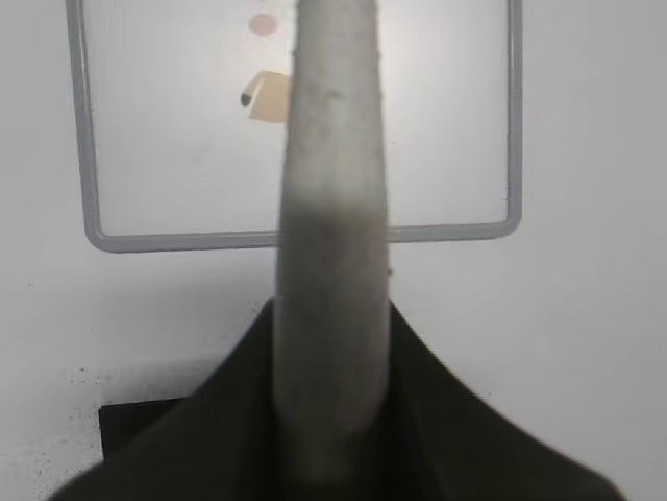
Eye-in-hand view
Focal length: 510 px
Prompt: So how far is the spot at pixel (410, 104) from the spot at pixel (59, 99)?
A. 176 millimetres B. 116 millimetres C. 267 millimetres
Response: A

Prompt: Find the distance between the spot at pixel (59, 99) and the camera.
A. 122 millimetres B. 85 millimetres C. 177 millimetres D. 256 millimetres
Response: D

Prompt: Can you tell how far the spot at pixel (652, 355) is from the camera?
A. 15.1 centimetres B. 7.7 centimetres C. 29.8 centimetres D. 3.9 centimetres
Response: C

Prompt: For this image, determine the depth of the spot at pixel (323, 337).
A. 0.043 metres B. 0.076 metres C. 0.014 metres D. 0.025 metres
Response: B

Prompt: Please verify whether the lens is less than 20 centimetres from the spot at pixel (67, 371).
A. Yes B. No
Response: B

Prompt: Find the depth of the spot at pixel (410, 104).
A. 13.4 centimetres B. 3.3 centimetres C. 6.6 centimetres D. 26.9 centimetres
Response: D

